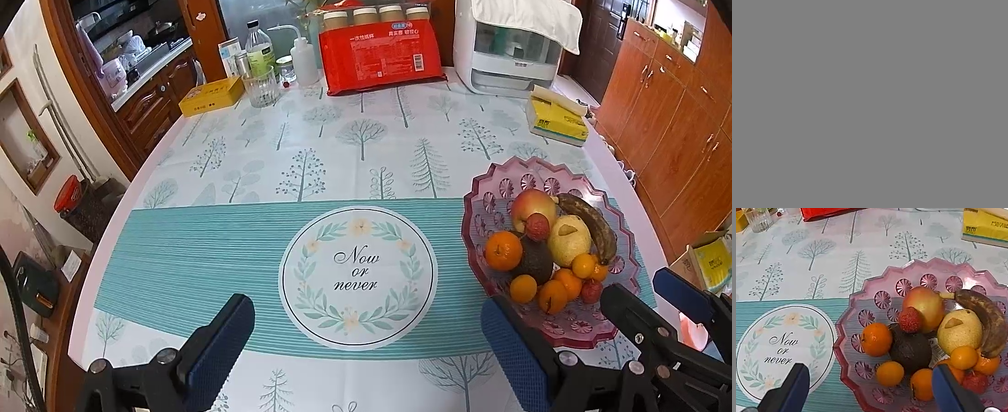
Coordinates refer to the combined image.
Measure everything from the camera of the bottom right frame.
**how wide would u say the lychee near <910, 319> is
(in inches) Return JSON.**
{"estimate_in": 1.3}

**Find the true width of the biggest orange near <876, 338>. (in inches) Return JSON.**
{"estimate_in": 1.6}

